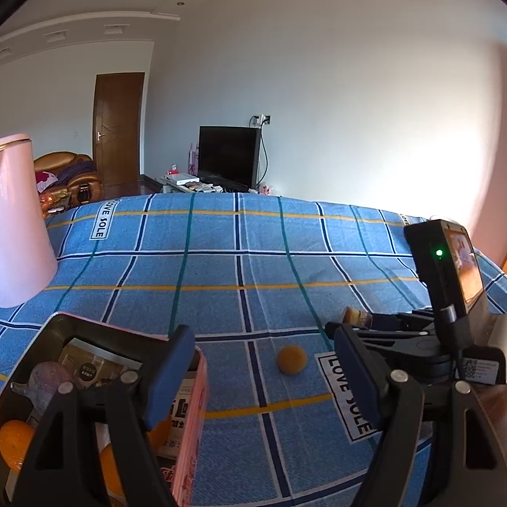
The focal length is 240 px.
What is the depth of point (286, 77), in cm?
123.5
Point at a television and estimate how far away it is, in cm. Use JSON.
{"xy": [227, 150], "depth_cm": 164.4}
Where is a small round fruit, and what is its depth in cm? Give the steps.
Position in the image: (290, 358)
Edges: (276, 359), (307, 359)
Size in pixels = 307 − 276 = 31 px
Physical size ≈ 2.6 cm
Depth = focal length × physical size ÷ size in pixels = 240 × 2.6 ÷ 31 = 20.1 cm
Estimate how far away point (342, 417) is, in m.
0.157
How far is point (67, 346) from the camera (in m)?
0.160
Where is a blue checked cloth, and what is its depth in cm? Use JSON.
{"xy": [256, 272], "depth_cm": 32.3}
